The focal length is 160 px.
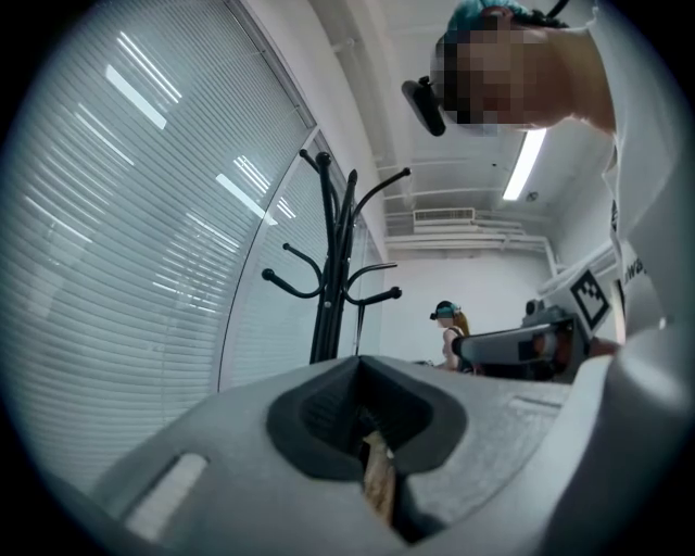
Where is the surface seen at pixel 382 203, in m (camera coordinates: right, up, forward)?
(0.573, 1.309, 2.770)

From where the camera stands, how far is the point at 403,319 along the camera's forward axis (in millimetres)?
2723

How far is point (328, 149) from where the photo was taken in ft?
3.483

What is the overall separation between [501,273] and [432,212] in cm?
182.9

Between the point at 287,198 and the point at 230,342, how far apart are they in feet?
2.190

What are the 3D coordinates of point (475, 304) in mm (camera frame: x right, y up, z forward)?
(2193, -500, 2472)

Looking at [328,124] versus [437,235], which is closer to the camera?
[328,124]

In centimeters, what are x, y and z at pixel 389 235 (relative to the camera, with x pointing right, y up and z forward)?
(76.1, 81.9, 314.1)

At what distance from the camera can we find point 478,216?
2479 millimetres

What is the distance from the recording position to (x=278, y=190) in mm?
666

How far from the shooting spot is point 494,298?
2.392 meters

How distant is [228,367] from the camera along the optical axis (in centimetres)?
44.2

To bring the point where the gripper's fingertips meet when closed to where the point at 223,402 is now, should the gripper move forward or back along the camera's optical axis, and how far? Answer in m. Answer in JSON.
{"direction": "back", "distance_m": 0.061}

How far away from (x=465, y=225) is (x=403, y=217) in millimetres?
1121

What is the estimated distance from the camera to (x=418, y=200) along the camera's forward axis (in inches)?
105.27

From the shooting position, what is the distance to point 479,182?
2.049 metres

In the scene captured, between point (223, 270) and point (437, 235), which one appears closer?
point (223, 270)

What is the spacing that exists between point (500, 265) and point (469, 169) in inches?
75.06

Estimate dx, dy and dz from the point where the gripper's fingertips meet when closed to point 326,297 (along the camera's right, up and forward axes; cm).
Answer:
(-6.1, 0.9, 24.0)

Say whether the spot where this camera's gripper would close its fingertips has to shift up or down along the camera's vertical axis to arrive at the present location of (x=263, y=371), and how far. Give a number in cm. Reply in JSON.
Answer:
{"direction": "down", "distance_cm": 34.1}

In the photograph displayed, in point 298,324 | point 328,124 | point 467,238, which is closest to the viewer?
point 298,324

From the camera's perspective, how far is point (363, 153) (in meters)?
1.798

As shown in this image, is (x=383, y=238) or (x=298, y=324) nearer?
(x=298, y=324)

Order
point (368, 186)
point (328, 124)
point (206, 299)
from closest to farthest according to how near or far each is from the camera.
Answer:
point (206, 299) → point (328, 124) → point (368, 186)

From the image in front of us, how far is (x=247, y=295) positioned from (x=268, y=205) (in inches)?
15.20

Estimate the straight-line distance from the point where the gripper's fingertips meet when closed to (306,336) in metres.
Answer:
0.829

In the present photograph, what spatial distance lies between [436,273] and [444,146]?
83.54 inches
